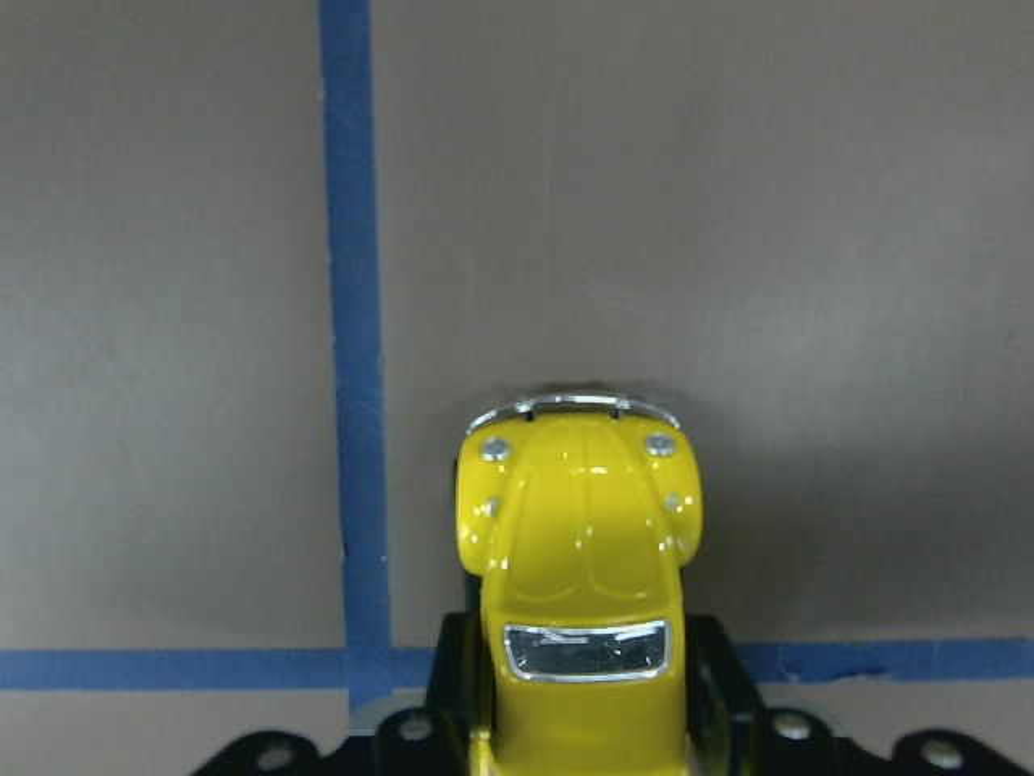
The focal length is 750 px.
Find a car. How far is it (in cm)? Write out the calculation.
Position in the image: (579, 518)
Edge pixels: (480, 584), (680, 584)
Apparent size = 680 - 480 = 200 px
Actual size ≈ 3.6 cm
Depth = focal length * actual size / apparent size = 750 * 3.6 / 200 = 13.5 cm
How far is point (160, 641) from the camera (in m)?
0.17
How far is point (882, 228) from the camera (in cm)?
16.0
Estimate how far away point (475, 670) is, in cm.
13.2
